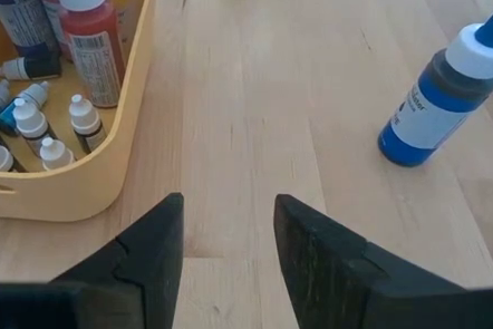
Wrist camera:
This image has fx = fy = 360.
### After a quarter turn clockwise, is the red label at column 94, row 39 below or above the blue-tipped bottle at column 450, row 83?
Above.

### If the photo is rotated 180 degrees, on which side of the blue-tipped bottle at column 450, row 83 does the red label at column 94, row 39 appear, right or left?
Right.

